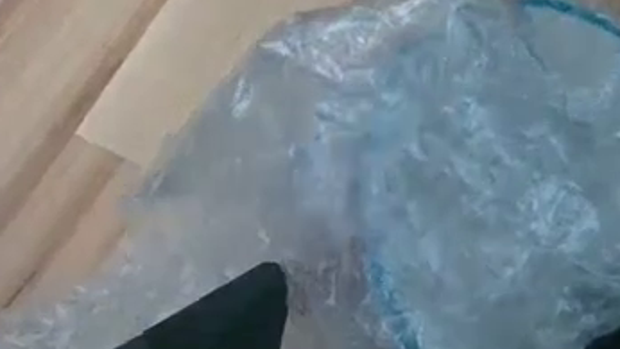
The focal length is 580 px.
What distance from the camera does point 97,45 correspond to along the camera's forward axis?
8.00 inches

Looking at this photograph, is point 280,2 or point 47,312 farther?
point 280,2

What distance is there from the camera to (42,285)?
17.1cm

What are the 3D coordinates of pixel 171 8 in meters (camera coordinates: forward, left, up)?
(0.215, 0.049, 0.060)

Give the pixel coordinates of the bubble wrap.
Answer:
(516, 197)

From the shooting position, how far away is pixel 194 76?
207 millimetres

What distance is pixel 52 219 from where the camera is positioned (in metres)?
0.179

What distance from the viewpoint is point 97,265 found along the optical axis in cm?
17.6

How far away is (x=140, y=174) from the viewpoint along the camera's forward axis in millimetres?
190

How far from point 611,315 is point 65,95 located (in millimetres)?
171

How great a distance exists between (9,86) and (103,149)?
0.034m

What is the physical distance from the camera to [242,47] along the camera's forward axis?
216mm

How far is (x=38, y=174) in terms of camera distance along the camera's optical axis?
0.600 feet

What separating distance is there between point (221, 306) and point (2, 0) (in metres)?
0.165

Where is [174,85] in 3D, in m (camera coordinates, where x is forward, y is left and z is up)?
(0.204, 0.045, 0.030)

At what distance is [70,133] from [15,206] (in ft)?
0.090
